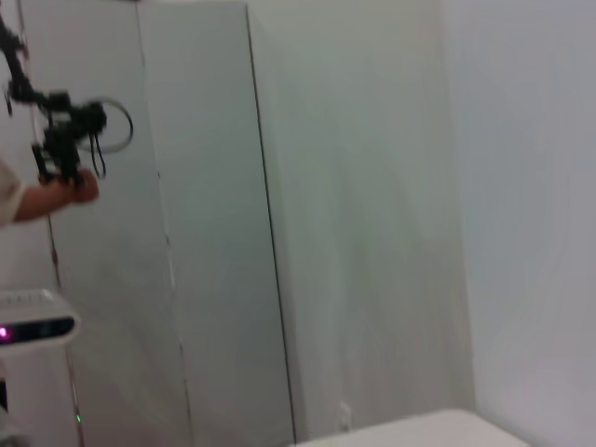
Which is further off, the spot at pixel (442, 330) or the spot at pixel (168, 292)? Answer: When the spot at pixel (442, 330) and the spot at pixel (168, 292) are compared by camera distance, the farther is the spot at pixel (168, 292).
From this vantage point, how far off is the spot at pixel (114, 394)? Answer: The camera sees the spot at pixel (114, 394) at a depth of 4.5 ft.
How far does the camera sit from the spot at pixel (296, 329)? Answer: The distance from the camera to the spot at pixel (296, 329) is 4.5 ft.
Give the depth of the spot at pixel (252, 196) relative to the camera. Answer: The depth of the spot at pixel (252, 196) is 4.6 ft.
Say whether the spot at pixel (552, 69) sits closer to the lens than the spot at pixel (136, 332) does. Answer yes or no. Answer: yes
Checking: how far is the spot at pixel (168, 292) from the spot at pixel (136, 332)? Answer: The real-world distance between the spot at pixel (168, 292) and the spot at pixel (136, 332) is approximately 0.4 ft.
